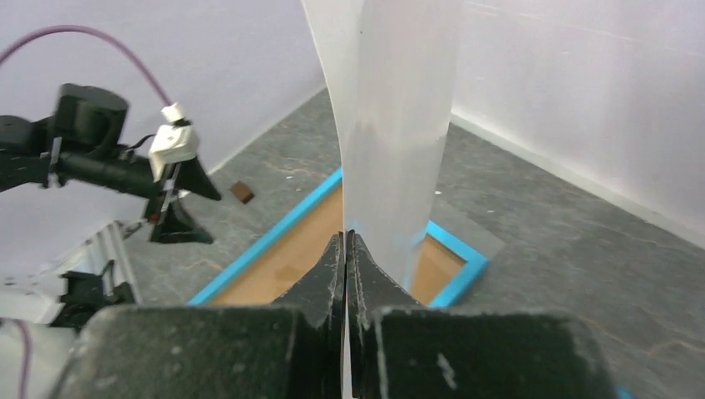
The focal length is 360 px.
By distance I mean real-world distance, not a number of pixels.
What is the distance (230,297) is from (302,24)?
670 mm

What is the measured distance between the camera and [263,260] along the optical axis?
67.4cm

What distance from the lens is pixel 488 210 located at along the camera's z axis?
60.3cm

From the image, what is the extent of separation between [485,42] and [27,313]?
0.821m

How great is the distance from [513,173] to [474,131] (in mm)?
128

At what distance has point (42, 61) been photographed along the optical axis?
2.113 ft

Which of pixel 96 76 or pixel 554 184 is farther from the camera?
pixel 96 76

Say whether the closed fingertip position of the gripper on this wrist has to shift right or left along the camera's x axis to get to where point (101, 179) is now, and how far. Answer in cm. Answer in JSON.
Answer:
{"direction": "left", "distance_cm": 31.3}

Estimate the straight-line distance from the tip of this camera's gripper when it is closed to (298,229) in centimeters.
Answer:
55.4

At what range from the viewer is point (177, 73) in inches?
30.98

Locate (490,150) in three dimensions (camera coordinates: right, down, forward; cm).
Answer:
(26.4, -9.4, 67.5)

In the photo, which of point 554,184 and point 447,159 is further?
point 447,159

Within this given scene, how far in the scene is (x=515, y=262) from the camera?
1.769 ft

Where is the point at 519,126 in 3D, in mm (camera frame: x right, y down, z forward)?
(302, -133, 641)

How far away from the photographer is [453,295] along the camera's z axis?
511mm

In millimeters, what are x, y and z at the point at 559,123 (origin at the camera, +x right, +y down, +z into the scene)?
(332, -123, 567)

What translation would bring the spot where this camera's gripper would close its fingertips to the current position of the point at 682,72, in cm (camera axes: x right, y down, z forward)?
(36.7, -15.8, 24.4)

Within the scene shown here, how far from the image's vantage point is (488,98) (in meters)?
0.658

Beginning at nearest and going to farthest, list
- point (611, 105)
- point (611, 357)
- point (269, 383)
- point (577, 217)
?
point (269, 383), point (611, 357), point (611, 105), point (577, 217)

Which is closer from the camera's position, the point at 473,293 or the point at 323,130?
the point at 473,293

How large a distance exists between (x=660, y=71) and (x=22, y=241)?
1.170 metres

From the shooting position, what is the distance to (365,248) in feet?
0.406

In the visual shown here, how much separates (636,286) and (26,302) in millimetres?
859

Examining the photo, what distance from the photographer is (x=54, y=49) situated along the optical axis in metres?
0.645

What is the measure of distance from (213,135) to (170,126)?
1.572 ft

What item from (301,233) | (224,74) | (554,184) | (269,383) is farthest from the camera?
(224,74)

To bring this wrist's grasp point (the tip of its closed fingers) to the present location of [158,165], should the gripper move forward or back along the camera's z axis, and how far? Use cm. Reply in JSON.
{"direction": "forward", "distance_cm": 30.4}
